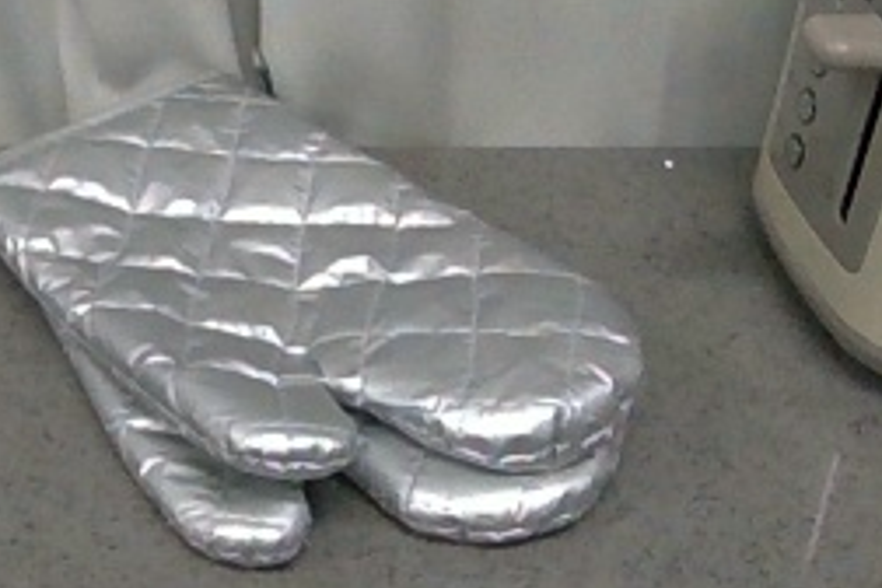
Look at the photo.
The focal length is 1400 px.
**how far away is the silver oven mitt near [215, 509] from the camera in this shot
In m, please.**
0.457

